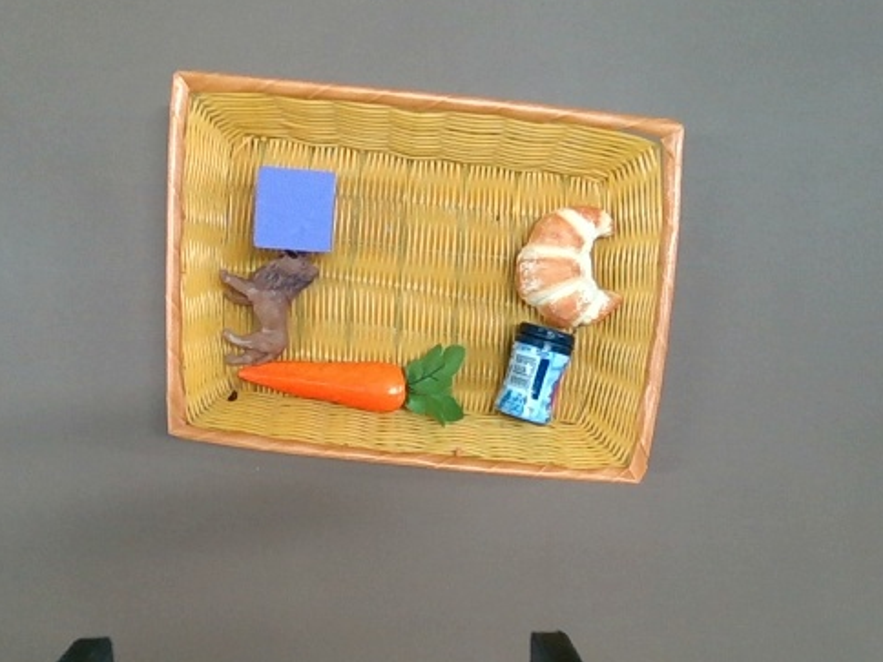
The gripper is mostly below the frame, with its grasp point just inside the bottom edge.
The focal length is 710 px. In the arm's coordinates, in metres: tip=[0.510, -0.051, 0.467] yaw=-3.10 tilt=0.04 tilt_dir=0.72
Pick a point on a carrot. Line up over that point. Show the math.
Carrot: pixel (374, 385)
Going straight down, the gripper lands at: (369, 387)
Gap right in the picture ≈ 0.005 m
Gap up in the picture ≈ 0.002 m
Picture right, in the arm's axes = (cos(yaw), sin(yaw)) = (cos(-3.10), sin(-3.10)) = (-0.999, -0.042)
Picture up, in the arm's axes = (-sin(yaw), cos(yaw)) = (0.042, -0.999)
Move = gap right × picture right + gap up × picture up = 0.005 × (-0.999, -0.042) + 0.002 × (0.042, -0.999) = (-0.005, -0.002) m
Goal = tip + move = (0.510, -0.051) + (-0.005, -0.002) = (0.505, -0.053) m
Distance to move = √((-0.005)² + (-0.002)²) = 0.005 m
Already lined up (within 0.02 m)? 0.005 < 0.02, so yes
